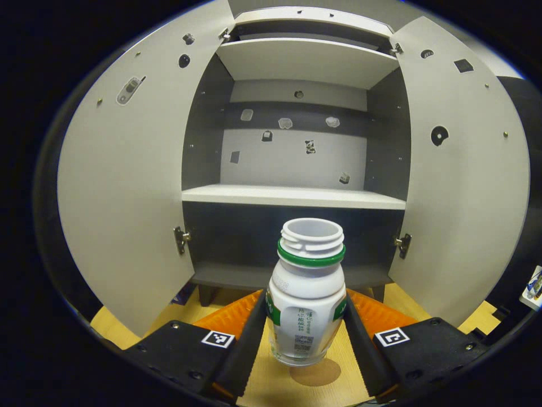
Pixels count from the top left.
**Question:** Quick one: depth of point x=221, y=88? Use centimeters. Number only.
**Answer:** 43.1

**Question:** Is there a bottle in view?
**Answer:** yes

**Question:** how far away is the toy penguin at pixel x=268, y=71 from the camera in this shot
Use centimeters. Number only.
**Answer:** not in view

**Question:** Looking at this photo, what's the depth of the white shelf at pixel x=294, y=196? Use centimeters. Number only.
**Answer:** 32.5

